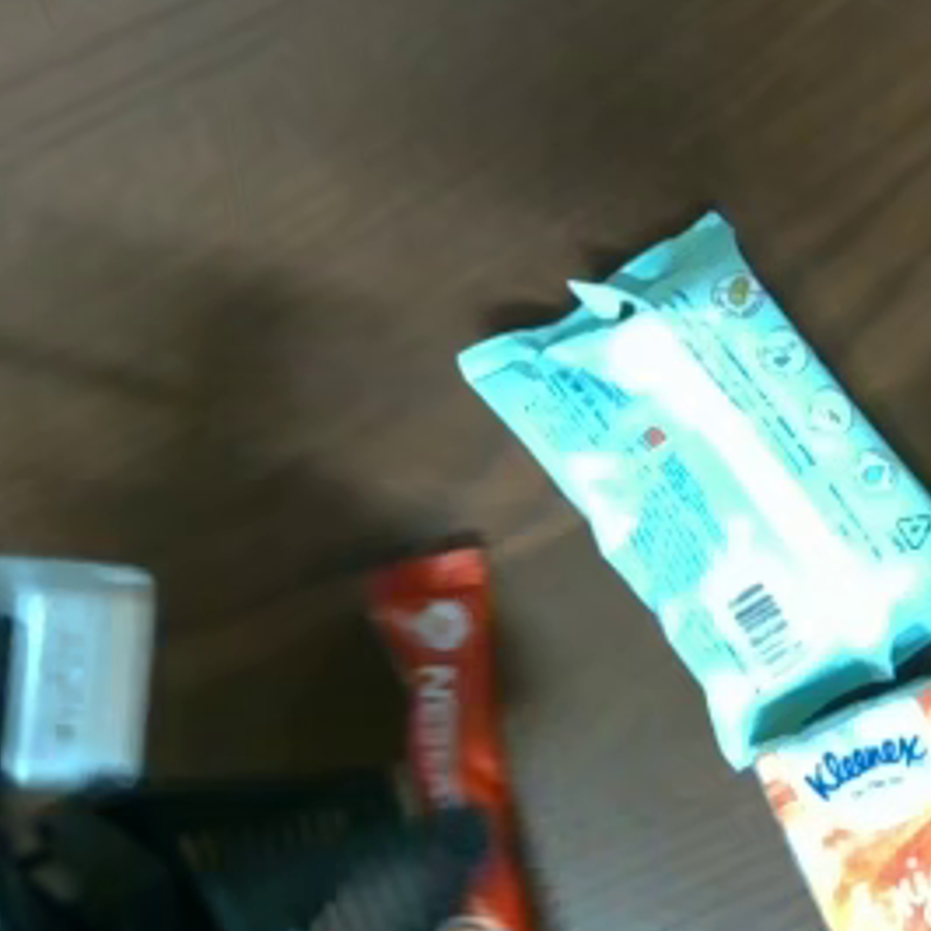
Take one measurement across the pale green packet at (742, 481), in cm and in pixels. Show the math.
True span ≈ 12.6 cm
Edges: (606, 283), (879, 682)
Apparent span = √((879 - 606)² + (682 - 283)²) = 483 px
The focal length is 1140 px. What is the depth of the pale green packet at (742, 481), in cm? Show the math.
Distance from the camera = focal length × true span / apparent span = 1140 × 12.6 / 483 = 29.7 cm
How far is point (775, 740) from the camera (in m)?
0.296
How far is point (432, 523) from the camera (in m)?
0.337
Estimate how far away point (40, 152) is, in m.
0.394
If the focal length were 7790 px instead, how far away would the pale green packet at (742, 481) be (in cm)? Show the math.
Distance from the camera = focal length × true span / apparent span = 7790 × 12.6 / 483 = 203.2 cm
